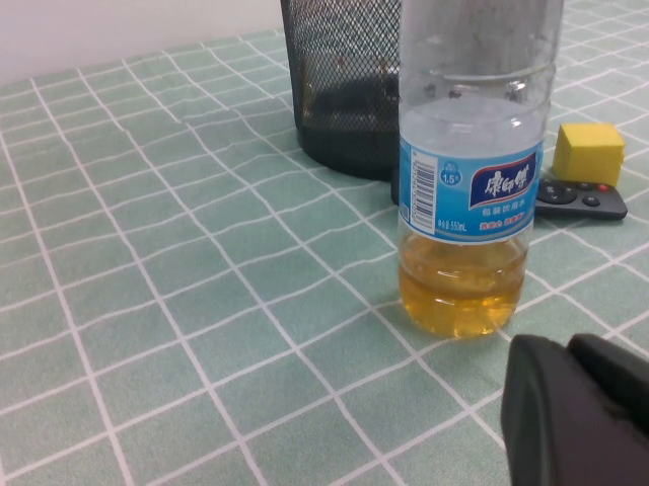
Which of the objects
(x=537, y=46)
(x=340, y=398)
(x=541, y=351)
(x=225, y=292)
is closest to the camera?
(x=541, y=351)

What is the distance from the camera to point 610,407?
0.267 ft

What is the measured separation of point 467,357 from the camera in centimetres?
30.6

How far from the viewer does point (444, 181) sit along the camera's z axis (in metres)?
0.265

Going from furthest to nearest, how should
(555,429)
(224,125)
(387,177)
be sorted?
(224,125)
(387,177)
(555,429)

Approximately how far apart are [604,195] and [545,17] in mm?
205

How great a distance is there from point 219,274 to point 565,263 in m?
0.207

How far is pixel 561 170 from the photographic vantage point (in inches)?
17.11

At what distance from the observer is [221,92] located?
62.0 cm

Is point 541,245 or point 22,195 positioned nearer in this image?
point 541,245

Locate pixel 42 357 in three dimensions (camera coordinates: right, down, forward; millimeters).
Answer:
(-148, 57, 329)

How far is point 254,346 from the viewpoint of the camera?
0.324 meters

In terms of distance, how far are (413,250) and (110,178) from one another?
0.290 meters

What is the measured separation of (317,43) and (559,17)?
0.756ft

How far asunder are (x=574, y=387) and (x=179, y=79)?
24.99 inches

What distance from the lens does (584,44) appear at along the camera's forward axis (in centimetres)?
66.6

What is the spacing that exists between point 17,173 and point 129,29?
0.289m

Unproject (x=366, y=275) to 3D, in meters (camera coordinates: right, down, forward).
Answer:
(0.027, 0.015, 0.365)

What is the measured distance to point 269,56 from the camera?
2.301 ft

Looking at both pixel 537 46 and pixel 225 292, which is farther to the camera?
pixel 225 292

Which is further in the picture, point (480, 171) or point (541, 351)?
point (480, 171)

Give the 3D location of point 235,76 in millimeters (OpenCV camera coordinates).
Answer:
(-90, -187, 656)

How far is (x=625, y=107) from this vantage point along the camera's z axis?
0.530 metres
